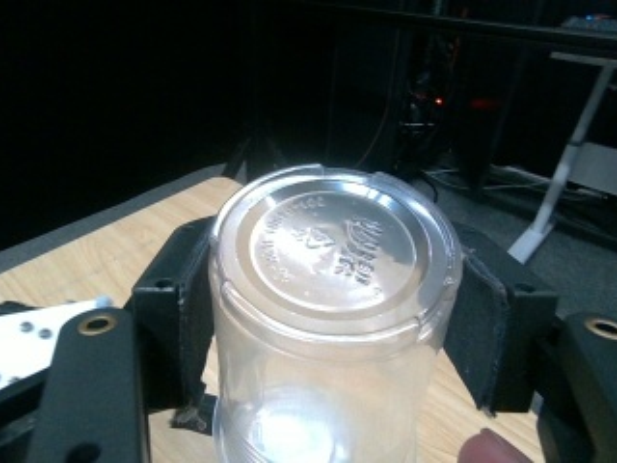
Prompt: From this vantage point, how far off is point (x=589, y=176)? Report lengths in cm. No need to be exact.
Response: 149 centimeters

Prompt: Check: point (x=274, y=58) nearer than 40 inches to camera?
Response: no

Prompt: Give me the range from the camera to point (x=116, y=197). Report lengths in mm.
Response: 1179 millimeters

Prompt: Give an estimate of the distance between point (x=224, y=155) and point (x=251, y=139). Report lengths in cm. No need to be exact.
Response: 15 centimeters

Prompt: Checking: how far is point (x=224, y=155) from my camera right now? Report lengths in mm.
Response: 1561 millimeters

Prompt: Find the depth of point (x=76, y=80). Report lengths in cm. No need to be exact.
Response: 94 centimeters

